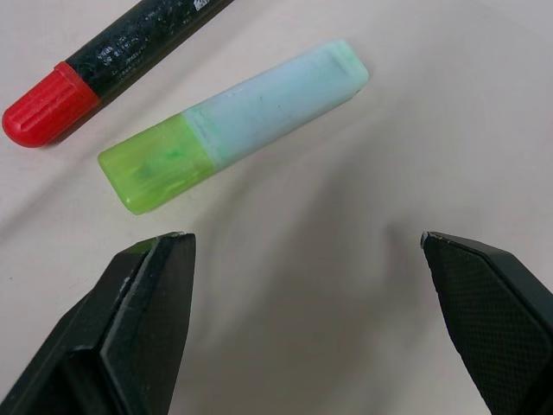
* **the spot at pixel column 288, row 179 depth (from camera) (mm):** 130
* **camera depth of the spot at pixel column 78, row 94 (mm):** 110
* **3D dist the spot at pixel column 258, row 124 to the spot at pixel column 295, row 277 (mm):** 55
